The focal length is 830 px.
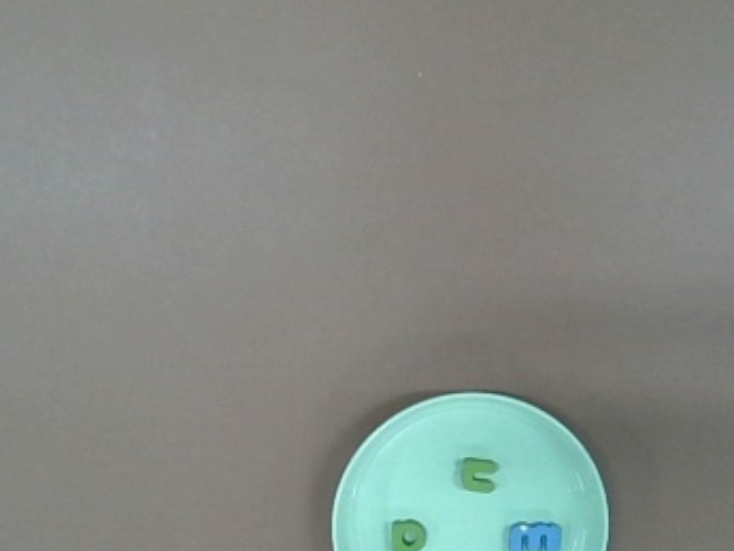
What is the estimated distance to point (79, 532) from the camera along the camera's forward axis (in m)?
0.61

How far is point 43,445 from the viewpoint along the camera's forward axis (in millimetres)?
608

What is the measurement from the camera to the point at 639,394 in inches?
23.93

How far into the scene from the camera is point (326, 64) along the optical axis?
1.947ft

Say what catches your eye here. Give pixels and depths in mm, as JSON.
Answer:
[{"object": "green plate", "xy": [388, 471], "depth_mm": 602}]

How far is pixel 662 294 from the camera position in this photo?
0.60m

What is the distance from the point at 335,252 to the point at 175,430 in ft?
0.58

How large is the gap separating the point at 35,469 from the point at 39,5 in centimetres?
33.5

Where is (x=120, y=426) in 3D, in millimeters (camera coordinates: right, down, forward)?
(-182, 112, 608)

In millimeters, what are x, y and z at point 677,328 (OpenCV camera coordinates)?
(230, 40, 605)

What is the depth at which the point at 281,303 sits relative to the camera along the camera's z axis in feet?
1.98

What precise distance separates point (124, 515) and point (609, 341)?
384 mm

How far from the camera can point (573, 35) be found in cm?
59.3

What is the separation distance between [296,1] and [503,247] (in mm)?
229

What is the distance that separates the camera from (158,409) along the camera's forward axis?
1.991 feet
